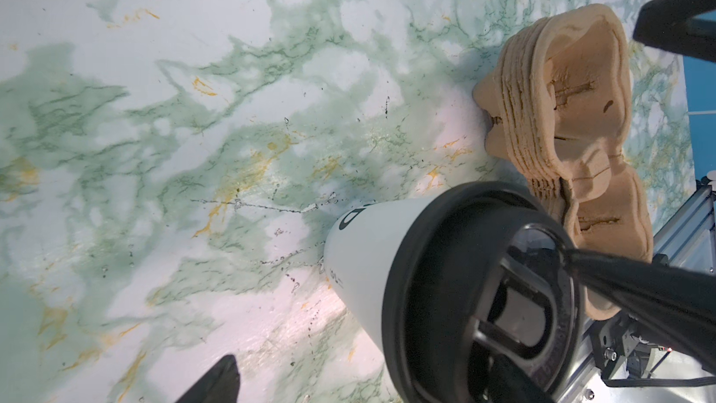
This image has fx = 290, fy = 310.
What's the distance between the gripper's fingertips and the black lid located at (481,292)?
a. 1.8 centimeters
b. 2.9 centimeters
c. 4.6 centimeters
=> c
